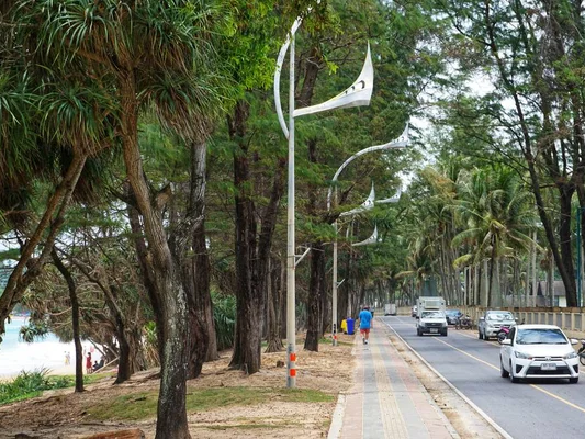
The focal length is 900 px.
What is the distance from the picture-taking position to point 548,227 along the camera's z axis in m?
49.4

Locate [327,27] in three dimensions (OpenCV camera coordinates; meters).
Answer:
(0.50, -2.71, 12.78)

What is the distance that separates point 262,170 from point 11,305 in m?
13.2

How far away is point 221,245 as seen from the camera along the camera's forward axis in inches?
1453

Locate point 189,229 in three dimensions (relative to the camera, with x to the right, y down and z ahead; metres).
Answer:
(-1.73, 0.17, 15.14)

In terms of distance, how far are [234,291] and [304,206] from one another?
14372 mm

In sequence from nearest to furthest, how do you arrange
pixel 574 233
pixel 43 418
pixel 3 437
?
pixel 3 437, pixel 43 418, pixel 574 233

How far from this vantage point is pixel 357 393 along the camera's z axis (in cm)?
2118

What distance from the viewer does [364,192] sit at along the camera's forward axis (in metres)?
40.0

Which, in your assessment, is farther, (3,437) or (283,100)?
(283,100)

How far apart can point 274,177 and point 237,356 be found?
5.46 meters

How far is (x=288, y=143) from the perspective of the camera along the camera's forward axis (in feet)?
74.1

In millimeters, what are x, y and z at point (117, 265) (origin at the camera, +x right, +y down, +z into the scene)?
(-5942, 1551, 30776)

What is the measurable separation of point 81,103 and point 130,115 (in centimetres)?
115

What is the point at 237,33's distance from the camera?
13.2 meters

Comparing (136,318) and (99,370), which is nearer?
(136,318)

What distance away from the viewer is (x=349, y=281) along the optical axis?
7224cm

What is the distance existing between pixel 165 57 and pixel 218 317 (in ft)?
120

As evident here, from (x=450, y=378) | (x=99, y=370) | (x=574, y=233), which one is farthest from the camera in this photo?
(x=574, y=233)

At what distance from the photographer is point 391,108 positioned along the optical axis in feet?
107

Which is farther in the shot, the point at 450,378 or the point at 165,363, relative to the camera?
the point at 450,378

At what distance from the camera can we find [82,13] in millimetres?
9957

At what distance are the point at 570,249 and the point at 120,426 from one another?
128 feet
